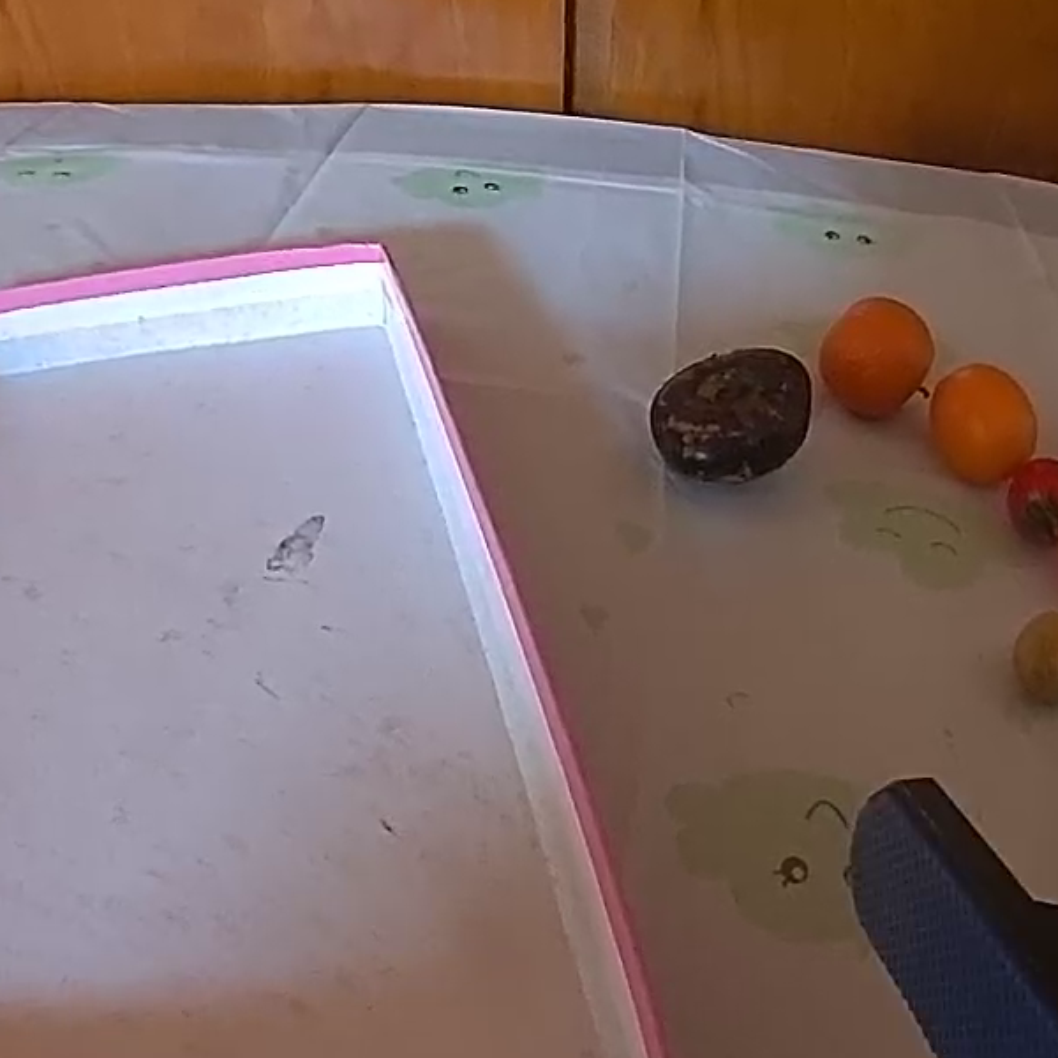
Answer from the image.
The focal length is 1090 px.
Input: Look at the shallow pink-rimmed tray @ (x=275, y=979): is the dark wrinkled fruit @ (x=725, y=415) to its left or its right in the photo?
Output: right
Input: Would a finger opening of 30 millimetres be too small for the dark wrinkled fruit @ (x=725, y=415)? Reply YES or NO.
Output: YES
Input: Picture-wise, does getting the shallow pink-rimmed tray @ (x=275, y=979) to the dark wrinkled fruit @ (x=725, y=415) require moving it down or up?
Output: up
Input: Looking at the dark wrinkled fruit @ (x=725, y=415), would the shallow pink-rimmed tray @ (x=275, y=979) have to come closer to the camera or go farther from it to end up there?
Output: farther
